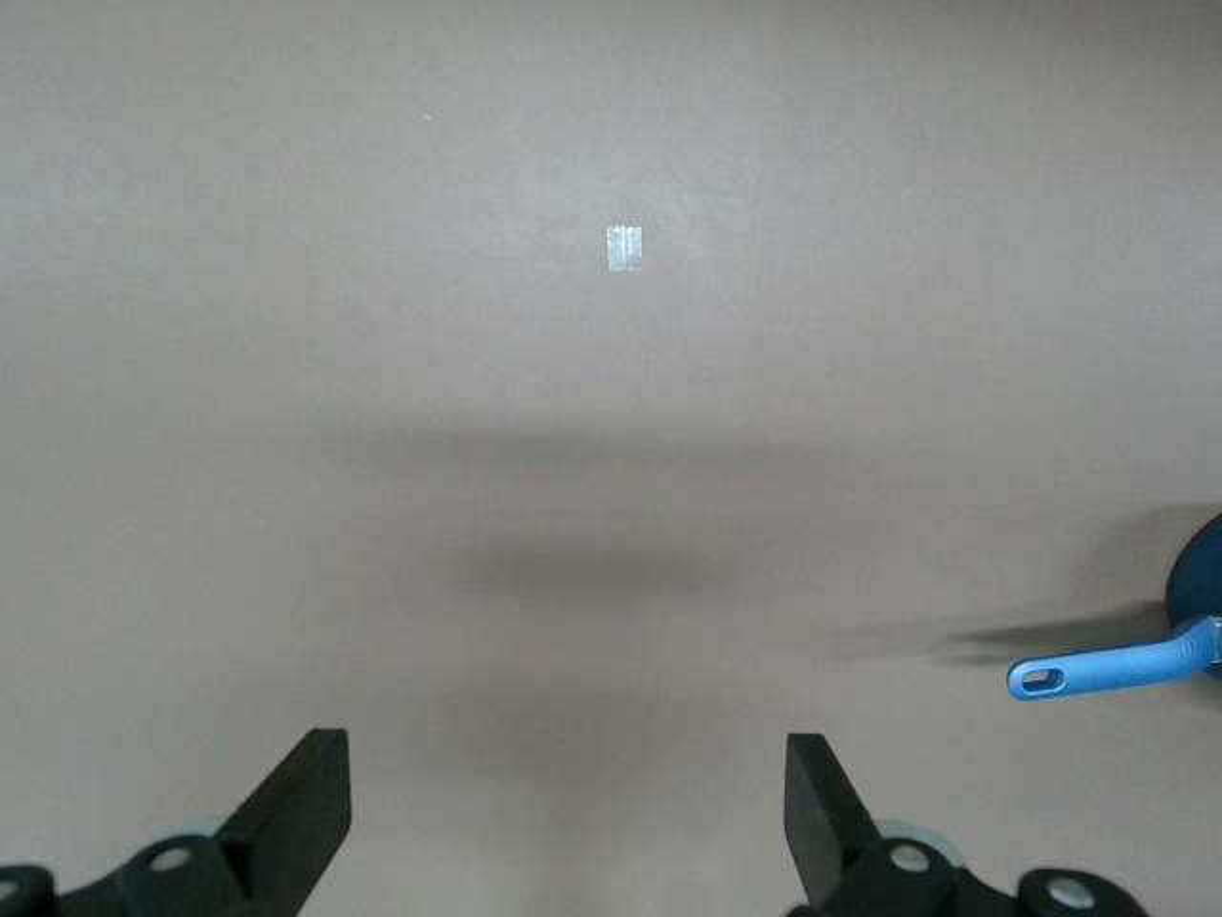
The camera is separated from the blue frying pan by 55.9 cm.
